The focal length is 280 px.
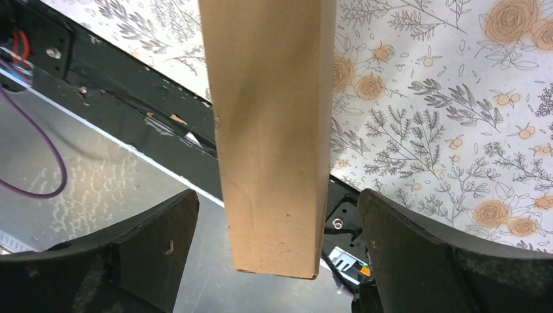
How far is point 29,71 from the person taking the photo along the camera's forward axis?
0.398m

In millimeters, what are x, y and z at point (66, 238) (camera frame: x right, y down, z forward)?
(-398, 149, 523)

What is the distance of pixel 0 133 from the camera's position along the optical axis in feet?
1.500

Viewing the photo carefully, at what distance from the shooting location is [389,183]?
0.356 meters

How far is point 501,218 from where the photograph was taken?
13.58 inches

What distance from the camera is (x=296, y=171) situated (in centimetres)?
16.9

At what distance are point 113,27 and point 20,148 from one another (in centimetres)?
28.7

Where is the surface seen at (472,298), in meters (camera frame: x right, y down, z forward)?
(0.043, 0.031, 0.061)

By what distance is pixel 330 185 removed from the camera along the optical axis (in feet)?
1.221

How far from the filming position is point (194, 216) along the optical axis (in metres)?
0.141

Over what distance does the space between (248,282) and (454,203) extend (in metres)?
0.330

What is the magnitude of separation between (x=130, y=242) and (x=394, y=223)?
8.8cm

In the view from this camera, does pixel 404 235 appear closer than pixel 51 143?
Yes

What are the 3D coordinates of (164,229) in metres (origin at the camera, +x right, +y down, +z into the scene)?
(-0.043, 0.026, 0.106)

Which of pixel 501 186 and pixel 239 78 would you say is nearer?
pixel 239 78

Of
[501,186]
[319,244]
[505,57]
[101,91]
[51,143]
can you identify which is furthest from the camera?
[51,143]

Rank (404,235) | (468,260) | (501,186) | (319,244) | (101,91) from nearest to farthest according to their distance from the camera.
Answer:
(468,260)
(404,235)
(319,244)
(501,186)
(101,91)

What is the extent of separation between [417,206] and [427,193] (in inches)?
0.82

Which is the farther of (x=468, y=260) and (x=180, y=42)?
(x=180, y=42)

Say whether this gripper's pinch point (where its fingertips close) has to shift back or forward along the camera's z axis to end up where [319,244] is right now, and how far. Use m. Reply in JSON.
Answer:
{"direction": "forward", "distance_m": 0.053}

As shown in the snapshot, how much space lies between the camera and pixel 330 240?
39.7cm

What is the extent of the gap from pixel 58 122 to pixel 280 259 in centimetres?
42.4

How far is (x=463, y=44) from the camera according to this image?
284mm

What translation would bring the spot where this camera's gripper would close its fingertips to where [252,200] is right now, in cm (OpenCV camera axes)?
(-1.6, 0.8, 3.3)

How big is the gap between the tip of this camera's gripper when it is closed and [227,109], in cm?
5.6

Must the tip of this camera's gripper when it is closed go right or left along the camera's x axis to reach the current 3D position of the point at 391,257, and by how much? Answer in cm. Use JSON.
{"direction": "right", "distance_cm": 4.3}

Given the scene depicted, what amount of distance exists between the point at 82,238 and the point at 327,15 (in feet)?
0.507
